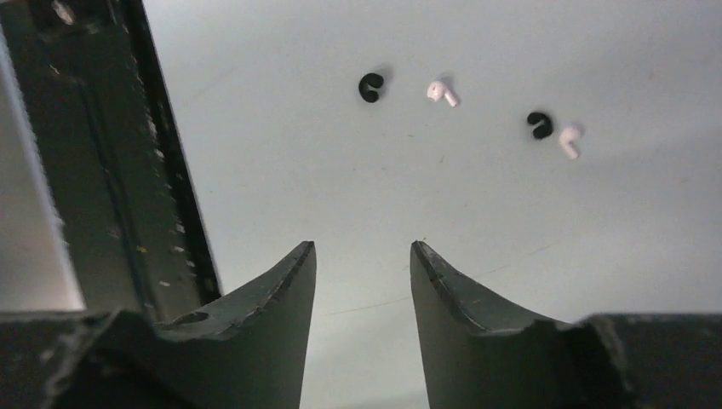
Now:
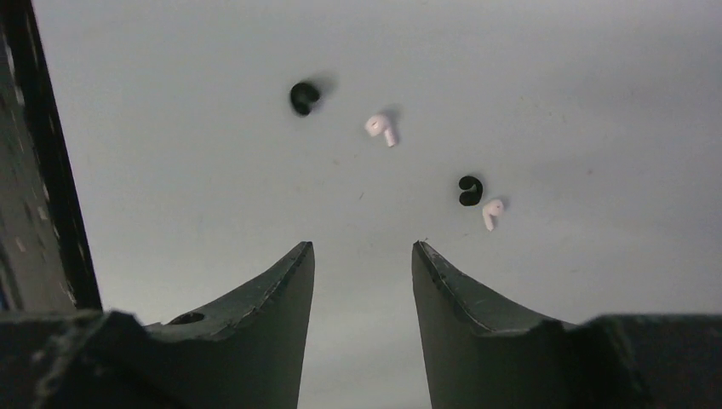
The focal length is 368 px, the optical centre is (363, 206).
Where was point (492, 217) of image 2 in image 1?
[571, 144]
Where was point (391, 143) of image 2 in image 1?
[453, 103]
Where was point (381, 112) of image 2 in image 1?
[438, 79]
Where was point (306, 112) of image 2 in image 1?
[375, 97]
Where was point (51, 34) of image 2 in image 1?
[180, 96]
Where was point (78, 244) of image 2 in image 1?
[208, 269]
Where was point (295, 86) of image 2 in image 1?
[363, 78]
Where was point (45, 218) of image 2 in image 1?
[182, 248]
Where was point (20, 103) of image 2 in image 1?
[162, 154]
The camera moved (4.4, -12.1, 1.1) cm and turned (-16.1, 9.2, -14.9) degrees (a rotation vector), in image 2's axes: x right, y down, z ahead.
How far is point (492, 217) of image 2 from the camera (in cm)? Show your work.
Match in image 1: (571, 144)
Lens distortion: small
Without the rotation = (571, 144) rotated by (16.1, -9.2, 14.9) degrees = (532, 90)
Disparity in y = 90 - 217 = -127 px
Pixels from centre = 90 - 206 = -116 px
Depth = (focal length * move down - pixels from centre * move ahead) / disparity = (368 * (-12.1) - (-116) * 1.1) / (-127) = (-4452.8 - (-127.6)) / (-127) = -4325.2 / (-127) = 34.1 cm
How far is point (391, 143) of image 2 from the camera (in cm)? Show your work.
Match in image 1: (453, 103)
Lens distortion: small
Without the rotation = (453, 103) rotated by (16.1, -9.2, 14.9) degrees = (439, 8)
Disparity in y = 8 - 143 = -135 px
Pixels from centre = 8 - 206 = -198 px
Depth = (focal length * move down - pixels from centre * move ahead) / disparity = (368 * (-12.1) - (-198) * 1.1) / (-135) = (-4452.8 - (-217.8)) / (-135) = -4235 / (-135) = 31.4 cm
